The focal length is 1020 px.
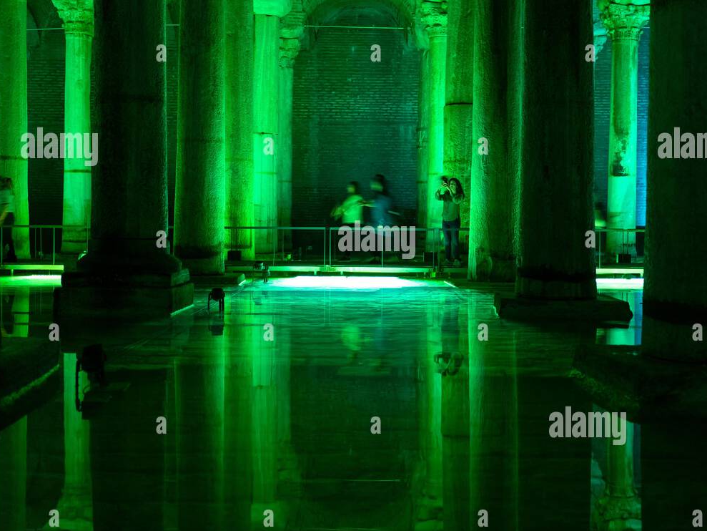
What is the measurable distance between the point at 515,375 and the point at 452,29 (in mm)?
12618

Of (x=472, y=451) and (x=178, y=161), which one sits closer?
(x=472, y=451)

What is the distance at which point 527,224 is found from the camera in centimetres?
980

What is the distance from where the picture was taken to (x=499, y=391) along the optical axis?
605cm

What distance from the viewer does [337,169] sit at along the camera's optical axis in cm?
3377

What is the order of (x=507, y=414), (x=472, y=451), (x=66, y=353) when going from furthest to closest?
1. (x=66, y=353)
2. (x=507, y=414)
3. (x=472, y=451)

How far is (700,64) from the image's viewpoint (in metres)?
5.33

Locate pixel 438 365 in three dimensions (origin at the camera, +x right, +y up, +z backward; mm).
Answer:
(596, -698, -7120)

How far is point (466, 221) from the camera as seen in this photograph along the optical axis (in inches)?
734

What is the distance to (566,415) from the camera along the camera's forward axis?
5221mm

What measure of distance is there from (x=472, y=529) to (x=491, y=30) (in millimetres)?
11116

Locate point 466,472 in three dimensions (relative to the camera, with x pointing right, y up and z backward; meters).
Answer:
(0.46, -0.84, -4.11)

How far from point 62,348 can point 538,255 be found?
14.8 feet

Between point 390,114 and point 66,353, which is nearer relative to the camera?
point 66,353

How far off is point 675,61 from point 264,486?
3.23m

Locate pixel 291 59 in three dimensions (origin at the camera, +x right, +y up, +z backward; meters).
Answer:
(-1.88, 6.23, -30.90)

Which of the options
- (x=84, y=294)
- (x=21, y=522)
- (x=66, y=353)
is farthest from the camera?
(x=84, y=294)

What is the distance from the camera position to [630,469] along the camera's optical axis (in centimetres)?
417

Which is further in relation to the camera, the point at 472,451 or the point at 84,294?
the point at 84,294

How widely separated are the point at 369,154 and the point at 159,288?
78.3 ft

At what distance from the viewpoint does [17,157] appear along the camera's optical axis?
833 inches

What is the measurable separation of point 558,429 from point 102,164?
6748mm

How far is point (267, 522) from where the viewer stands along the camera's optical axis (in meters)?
3.43
